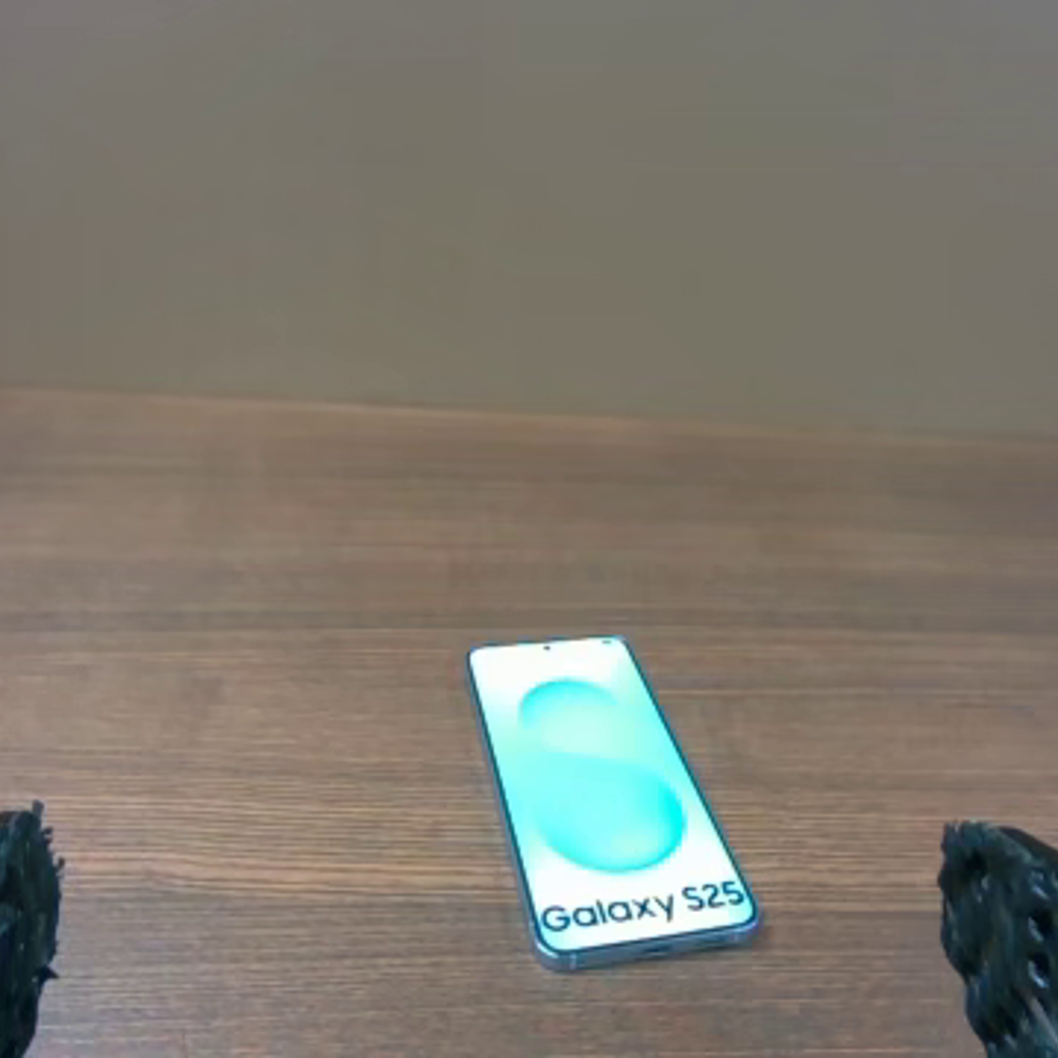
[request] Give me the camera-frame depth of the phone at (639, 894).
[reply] 28.8 centimeters
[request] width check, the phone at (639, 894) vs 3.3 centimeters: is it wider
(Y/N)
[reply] Y
